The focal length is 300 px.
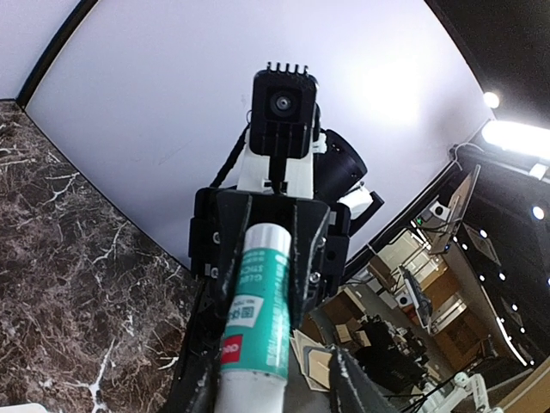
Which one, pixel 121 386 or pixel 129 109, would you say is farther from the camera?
pixel 129 109

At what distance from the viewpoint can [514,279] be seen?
3634 millimetres

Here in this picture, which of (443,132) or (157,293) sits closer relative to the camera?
(157,293)

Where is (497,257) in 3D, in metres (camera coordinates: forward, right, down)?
(4.037, 4.018, 0.874)

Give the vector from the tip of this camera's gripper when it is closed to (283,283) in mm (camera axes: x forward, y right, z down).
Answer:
(17, 3, -25)

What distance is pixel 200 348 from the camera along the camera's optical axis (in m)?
0.512

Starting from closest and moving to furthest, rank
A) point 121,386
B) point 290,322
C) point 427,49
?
point 290,322, point 121,386, point 427,49

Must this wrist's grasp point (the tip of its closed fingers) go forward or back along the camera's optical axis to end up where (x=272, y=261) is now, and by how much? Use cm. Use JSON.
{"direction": "forward", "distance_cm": 2.1}

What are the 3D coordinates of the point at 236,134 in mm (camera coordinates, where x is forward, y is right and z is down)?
(684, -73, -173)

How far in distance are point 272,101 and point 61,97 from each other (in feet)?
2.539

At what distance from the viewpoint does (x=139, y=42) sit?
23.74 inches

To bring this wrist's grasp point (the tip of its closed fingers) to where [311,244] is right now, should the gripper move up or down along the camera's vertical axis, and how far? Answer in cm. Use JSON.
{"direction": "up", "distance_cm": 3.7}

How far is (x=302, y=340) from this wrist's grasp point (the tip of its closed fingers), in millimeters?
860

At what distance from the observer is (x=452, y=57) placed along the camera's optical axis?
616mm

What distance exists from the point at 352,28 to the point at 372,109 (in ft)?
0.683

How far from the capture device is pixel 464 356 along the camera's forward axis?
3.776 meters

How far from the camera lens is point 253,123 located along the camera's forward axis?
0.165 m

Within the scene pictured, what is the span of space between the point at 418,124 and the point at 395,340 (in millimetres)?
2760

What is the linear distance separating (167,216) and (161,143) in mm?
189

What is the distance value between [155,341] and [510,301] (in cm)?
567.2

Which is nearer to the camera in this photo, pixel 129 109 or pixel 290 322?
pixel 290 322

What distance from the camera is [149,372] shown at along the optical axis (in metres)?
0.392

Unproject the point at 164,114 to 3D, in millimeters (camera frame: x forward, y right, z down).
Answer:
(661, -249, -226)

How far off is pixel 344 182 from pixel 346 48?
0.530 metres

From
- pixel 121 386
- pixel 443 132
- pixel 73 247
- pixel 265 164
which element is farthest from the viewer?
pixel 443 132

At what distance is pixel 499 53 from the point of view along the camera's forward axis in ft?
5.654

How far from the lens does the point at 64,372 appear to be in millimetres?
277
